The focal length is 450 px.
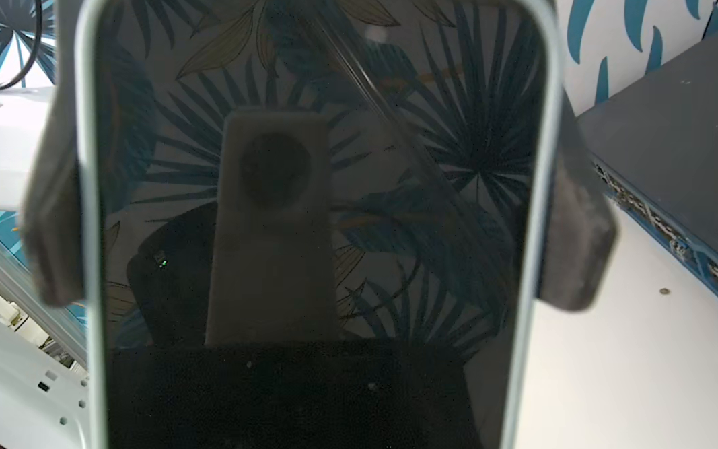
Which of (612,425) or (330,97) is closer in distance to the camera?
(330,97)

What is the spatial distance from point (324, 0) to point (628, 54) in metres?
0.577

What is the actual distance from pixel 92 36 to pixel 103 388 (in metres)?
0.048

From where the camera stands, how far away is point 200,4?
6.2 cm

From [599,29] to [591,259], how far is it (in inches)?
21.50

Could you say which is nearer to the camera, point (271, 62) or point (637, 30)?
point (271, 62)

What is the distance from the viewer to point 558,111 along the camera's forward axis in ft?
0.238

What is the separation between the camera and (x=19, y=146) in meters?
0.198

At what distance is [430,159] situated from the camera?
72 millimetres

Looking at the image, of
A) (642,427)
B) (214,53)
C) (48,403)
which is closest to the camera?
(214,53)

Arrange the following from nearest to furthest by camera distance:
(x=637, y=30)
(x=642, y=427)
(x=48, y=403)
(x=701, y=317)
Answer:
(x=48, y=403)
(x=642, y=427)
(x=701, y=317)
(x=637, y=30)

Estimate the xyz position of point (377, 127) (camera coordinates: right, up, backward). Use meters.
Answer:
(0.002, 0.013, -0.070)

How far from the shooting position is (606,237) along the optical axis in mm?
68

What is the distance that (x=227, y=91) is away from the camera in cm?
6.4

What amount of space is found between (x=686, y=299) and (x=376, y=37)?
385 millimetres

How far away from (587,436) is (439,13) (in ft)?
1.067

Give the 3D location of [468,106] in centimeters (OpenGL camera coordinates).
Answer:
(1.5, 1.6, -7.1)

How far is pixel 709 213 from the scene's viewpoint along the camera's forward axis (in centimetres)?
35.8

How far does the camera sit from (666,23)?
53.7 centimetres

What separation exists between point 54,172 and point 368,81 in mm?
45

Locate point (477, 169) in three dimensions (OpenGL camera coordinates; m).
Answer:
(0.017, 0.007, -0.073)

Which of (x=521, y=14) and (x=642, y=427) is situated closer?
(x=521, y=14)

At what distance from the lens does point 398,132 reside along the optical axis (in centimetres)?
7.0
